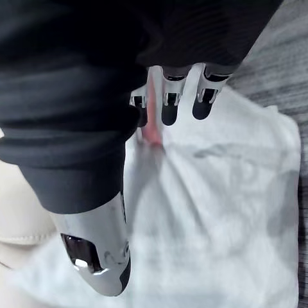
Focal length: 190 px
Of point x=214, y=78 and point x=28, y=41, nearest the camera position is point x=28, y=41.
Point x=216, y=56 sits 3 inches from the camera.
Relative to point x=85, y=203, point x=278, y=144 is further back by 12 inches.
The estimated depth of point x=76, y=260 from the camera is 3 inches.
